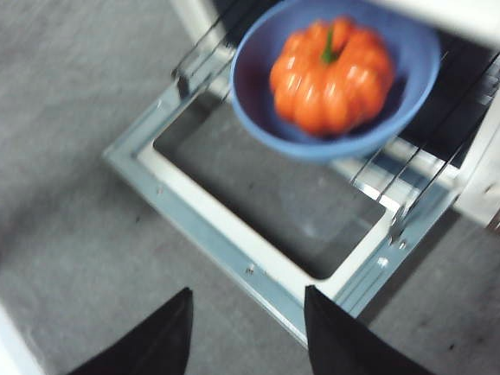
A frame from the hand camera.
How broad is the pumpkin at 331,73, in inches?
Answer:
3.2 in
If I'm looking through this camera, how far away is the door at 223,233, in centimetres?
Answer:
33.6 cm
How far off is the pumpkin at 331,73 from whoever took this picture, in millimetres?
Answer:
251 mm
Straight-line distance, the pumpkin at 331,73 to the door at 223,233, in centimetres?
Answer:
15.7 cm
